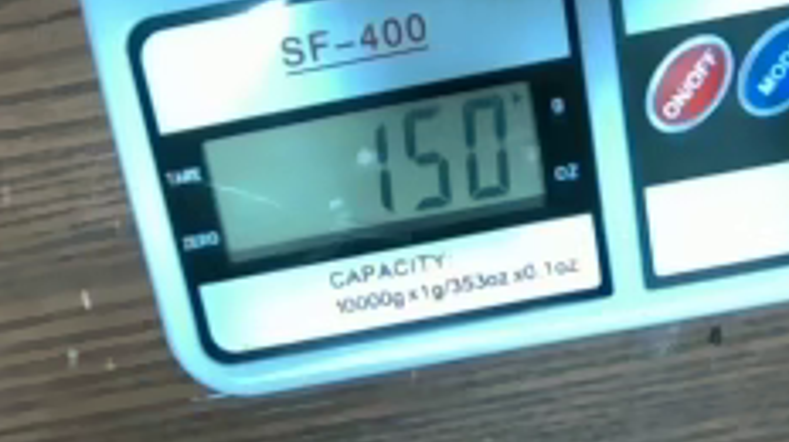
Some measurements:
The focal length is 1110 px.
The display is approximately 1.9 centimetres in width.
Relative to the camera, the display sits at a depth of 17.5 centimetres.
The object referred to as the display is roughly 5.2 centimetres long.
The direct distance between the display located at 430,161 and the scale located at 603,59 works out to 3.1 centimetres.
